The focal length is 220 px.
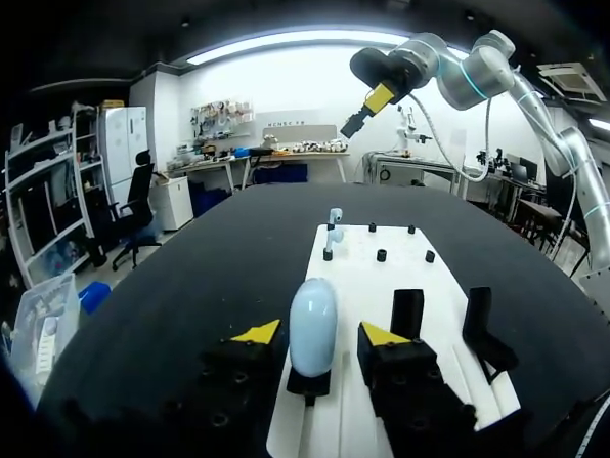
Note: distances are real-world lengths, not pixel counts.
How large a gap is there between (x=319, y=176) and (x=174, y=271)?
2.917m

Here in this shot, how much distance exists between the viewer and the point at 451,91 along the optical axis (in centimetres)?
29.8

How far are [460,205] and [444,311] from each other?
0.451 m

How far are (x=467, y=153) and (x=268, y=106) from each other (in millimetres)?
3087

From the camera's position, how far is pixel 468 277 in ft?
0.638

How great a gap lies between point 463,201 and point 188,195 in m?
2.961

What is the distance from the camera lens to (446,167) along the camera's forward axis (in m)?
1.945

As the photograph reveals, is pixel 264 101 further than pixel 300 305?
Yes

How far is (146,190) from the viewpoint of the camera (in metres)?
1.724

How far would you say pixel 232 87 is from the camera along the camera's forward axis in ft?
8.896

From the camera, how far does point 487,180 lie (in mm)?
2528

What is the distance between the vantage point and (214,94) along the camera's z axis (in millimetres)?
2780

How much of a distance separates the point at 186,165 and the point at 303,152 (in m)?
1.726

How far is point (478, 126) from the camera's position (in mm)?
2285

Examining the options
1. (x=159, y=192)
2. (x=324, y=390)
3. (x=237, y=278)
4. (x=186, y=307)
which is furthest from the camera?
(x=159, y=192)

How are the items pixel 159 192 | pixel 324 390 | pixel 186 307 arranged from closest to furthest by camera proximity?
1. pixel 324 390
2. pixel 186 307
3. pixel 159 192

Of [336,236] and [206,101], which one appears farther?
[206,101]

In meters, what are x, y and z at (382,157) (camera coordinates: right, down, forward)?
(0.783, -0.753, 2.048)

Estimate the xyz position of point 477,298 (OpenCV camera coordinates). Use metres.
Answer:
(0.120, 0.048, 0.110)

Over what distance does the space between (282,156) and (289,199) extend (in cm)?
215.7

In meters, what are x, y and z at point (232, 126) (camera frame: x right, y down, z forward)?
(-1.132, -1.578, 2.936)

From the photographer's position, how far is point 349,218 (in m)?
0.379
